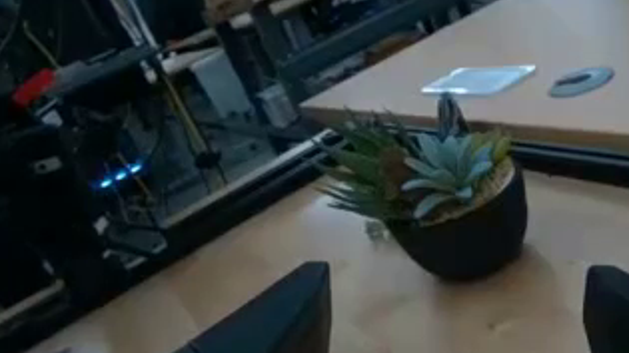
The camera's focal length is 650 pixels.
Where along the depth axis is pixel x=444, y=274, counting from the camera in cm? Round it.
~43 centimeters

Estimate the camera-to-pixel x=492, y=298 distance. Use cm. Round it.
~40 centimeters

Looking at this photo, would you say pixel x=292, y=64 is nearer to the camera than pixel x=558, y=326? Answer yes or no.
No

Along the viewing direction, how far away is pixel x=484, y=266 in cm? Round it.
~42 centimeters

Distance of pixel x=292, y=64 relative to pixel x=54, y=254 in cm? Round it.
~187 centimeters

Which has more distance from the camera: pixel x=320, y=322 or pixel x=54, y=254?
Pixel x=54, y=254

